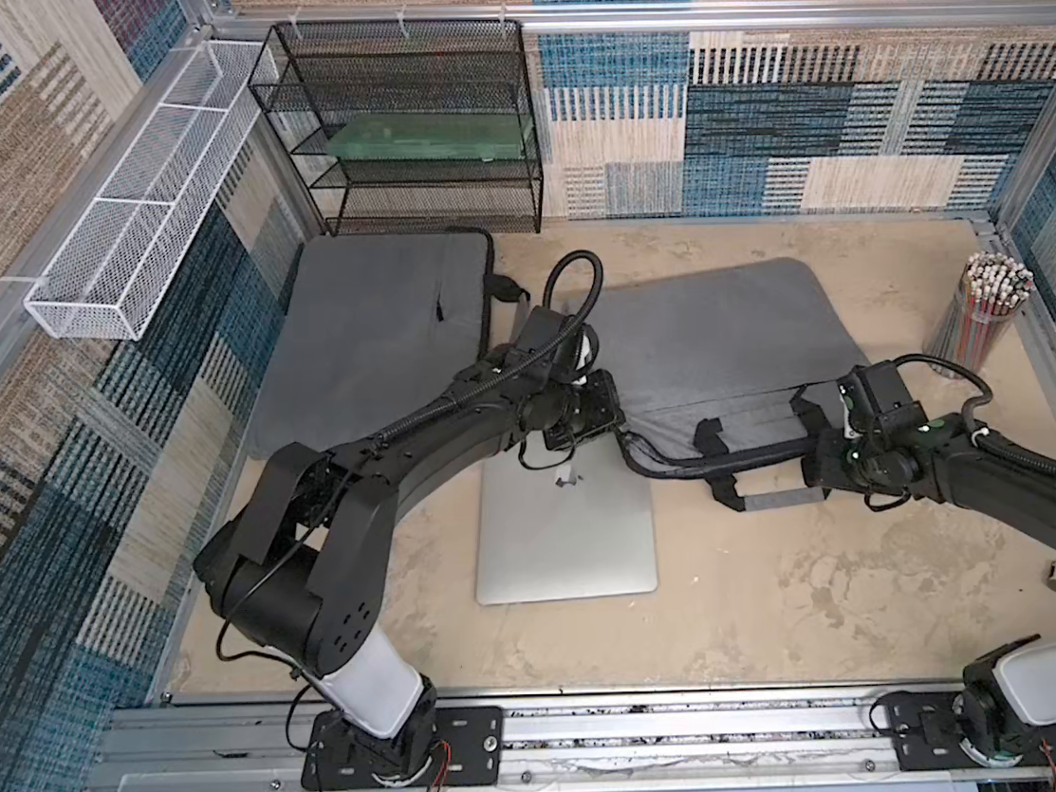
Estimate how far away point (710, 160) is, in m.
1.185
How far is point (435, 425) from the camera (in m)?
0.575
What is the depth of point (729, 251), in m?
1.190
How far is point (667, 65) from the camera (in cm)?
104.3
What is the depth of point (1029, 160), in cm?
116.3
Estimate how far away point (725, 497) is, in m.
0.908
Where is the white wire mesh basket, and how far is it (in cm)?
(98, 281), 71.2 cm
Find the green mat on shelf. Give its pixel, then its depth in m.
(361, 135), 1.007 m
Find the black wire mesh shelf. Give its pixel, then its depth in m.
(393, 129), 0.997 m
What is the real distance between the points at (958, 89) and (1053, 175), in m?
0.219
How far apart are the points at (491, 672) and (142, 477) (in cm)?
46.1
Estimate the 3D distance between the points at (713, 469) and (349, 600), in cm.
53.7
